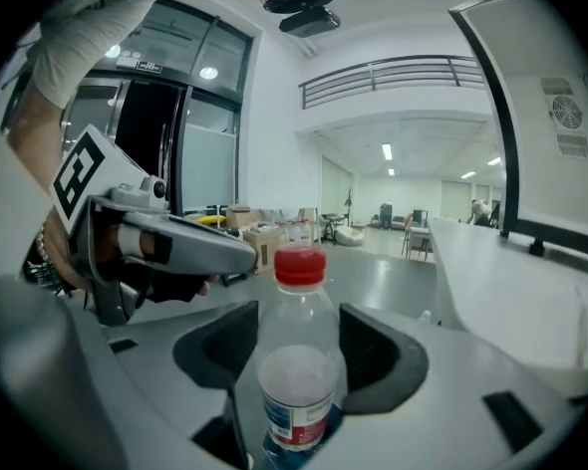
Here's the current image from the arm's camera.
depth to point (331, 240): 4.38 m
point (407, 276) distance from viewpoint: 1.56 m
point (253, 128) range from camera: 2.10 m
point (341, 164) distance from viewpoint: 5.19 m
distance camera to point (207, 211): 2.14 m
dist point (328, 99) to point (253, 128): 1.76 m
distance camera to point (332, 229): 4.14 m
